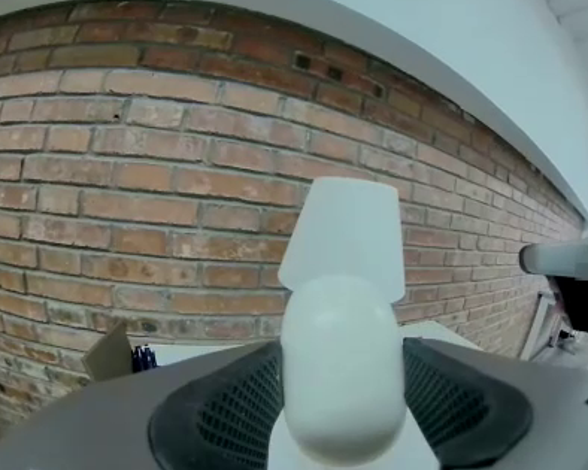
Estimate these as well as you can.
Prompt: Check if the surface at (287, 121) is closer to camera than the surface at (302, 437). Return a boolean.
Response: false

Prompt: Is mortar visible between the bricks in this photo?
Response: Yes, it is

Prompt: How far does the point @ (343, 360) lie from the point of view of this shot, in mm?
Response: 83

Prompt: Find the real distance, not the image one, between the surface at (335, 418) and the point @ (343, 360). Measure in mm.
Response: 25

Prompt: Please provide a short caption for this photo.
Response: Gripper view of white objects near a brick wall

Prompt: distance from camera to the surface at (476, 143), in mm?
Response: 573

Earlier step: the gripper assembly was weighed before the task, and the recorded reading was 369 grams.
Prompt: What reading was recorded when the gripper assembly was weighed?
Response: 369 grams

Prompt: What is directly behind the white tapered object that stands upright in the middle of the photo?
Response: A brick wall

